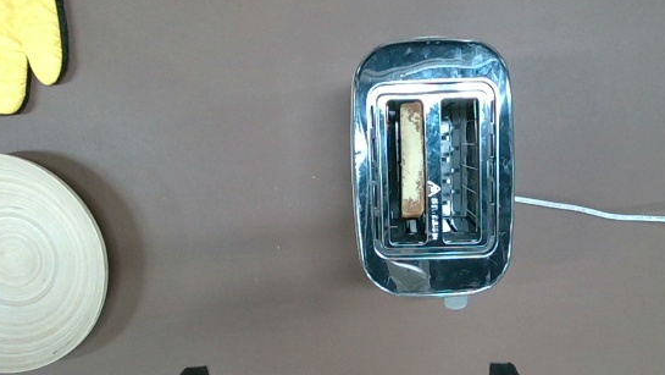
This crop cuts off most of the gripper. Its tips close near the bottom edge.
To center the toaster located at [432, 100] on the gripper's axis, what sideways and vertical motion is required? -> 6.1 cm to the right / 12.1 cm up.
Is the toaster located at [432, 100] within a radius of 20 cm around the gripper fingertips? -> No.
